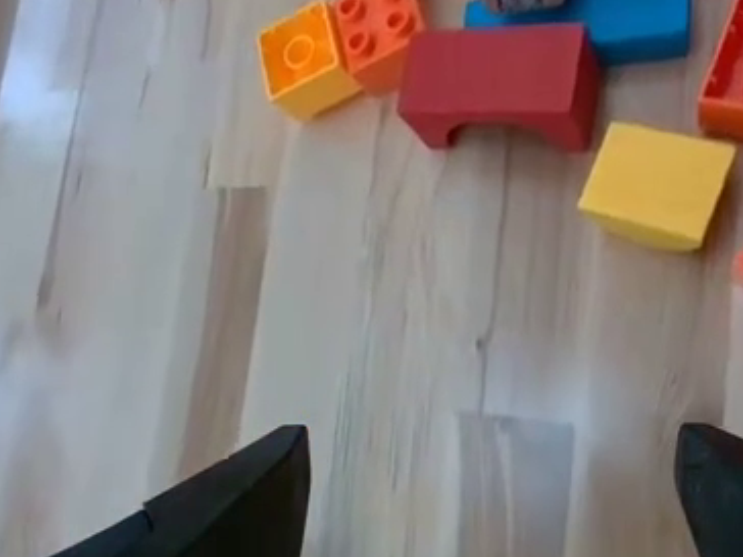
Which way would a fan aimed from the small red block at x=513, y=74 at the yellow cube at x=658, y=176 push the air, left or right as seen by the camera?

right

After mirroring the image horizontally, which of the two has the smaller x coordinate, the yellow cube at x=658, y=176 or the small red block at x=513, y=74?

the yellow cube

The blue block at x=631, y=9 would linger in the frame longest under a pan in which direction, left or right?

right

